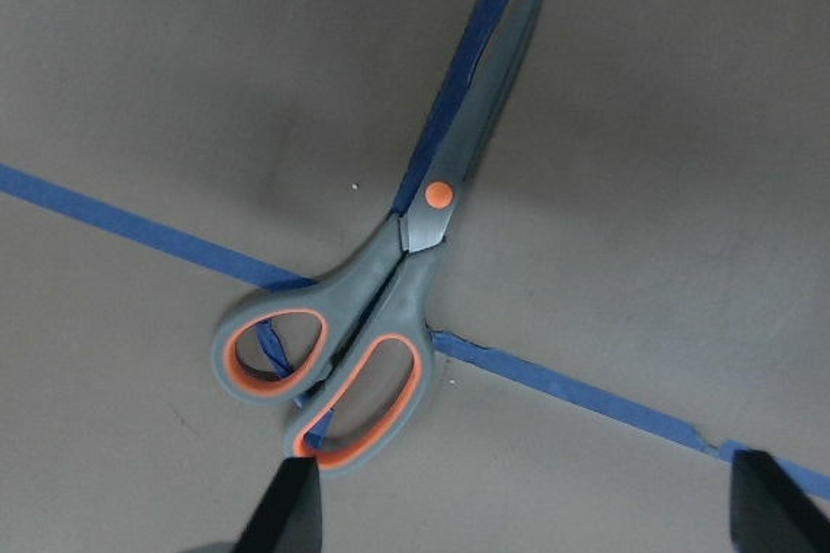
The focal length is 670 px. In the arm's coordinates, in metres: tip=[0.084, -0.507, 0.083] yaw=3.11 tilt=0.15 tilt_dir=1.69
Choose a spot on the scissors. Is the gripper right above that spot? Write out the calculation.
Scissors: pixel (366, 306)
Going straight down, the gripper lands at: (497, 329)
Offset right in the picture ≈ -0.047 m
Offset up in the picture ≈ 0.011 m
Picture right, in the arm's axes = (cos(yaw), sin(yaw)) = (cos(3.11), sin(3.11)) = (-1.000, 0.032)
Picture up, in the arm's axes = (-sin(yaw), cos(yaw)) = (-0.032, -1.000)
Move = offset right × picture right + offset up × picture up = -0.047 × (-1.000, 0.032) + 0.011 × (-0.032, -1.000) = (0.047, -0.013) m
Target = tip + move = (0.084, -0.507) + (0.047, -0.013) = (0.131, -0.520) m
Distance to move = √(0.047² + (-0.013)²) = 0.049 m
Lined up (within 0.02 m)? 0.049 ≥ 0.02, so no
